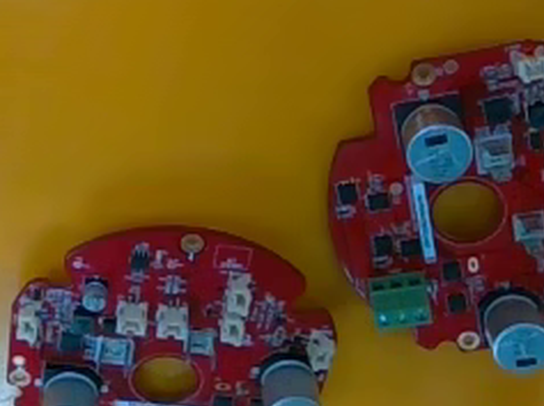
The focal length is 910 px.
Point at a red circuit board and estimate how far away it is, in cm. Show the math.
Location: (106, 287)
Edges: (10, 346), (333, 346)
Apparent span = 333 − 10 = 323 px
True span ≈ 9.1 cm
Depth = focal length × true span / apparent span = 910 × 9.1 / 323 = 25.6 cm
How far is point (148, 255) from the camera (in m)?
0.241
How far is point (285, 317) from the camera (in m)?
0.250
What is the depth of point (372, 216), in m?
0.250
